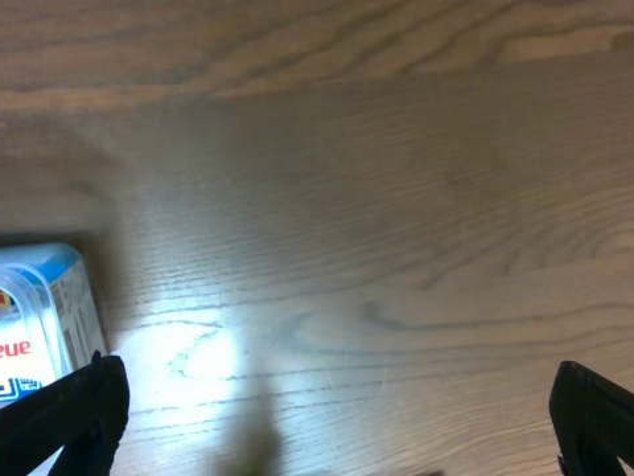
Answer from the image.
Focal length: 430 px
In this image, which is closer: the spot at pixel <432, 414> or the spot at pixel <535, 37>? The spot at pixel <535, 37>.
Which is more close to camera, the spot at pixel <192, 344> or the spot at pixel <264, 27>? The spot at pixel <264, 27>.
Report the point-to-point distance between the spot at pixel <535, 37> and the spot at pixel <192, 344>. 37.0 cm.
How far is the spot at pixel <274, 265> from where the picture was taken? 35.1 cm.
Estimate the distance from the camera to the spot at pixel <328, 243>. 35.1 cm.
